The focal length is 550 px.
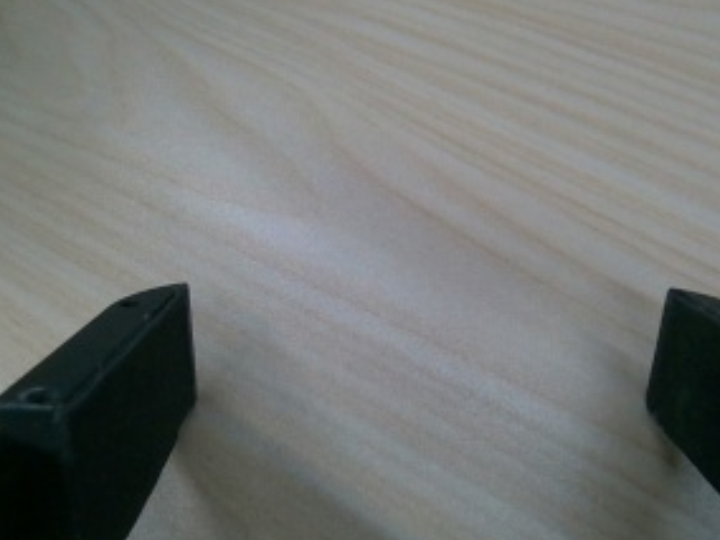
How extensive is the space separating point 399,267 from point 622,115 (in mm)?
71

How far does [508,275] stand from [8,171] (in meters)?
0.118

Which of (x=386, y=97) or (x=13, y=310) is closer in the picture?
(x=13, y=310)

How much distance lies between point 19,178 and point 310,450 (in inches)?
3.70

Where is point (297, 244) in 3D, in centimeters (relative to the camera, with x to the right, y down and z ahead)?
(-1.3, -0.5, 12.0)

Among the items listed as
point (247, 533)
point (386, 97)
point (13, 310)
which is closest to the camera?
point (247, 533)

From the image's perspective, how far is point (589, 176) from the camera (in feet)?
0.417

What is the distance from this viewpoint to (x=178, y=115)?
13.8 cm

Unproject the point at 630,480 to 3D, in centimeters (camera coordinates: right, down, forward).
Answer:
(4.7, 3.7, 9.5)

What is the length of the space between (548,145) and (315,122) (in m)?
0.057

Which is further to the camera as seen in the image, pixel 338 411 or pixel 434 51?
pixel 434 51

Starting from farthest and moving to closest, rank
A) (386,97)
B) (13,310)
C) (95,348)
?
1. (386,97)
2. (13,310)
3. (95,348)

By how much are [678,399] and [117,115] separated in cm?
13.5

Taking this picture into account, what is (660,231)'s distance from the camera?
120mm

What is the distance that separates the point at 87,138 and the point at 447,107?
0.089 meters

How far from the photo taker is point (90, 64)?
0.147 m

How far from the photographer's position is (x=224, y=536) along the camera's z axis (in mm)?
93

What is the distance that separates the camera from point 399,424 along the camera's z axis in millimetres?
101

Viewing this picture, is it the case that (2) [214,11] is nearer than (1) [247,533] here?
No

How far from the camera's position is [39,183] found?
12.8 centimetres

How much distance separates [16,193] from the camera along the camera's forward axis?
0.417 feet

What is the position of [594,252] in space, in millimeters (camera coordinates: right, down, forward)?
(50, -4, 117)

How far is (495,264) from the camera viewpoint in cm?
11.7
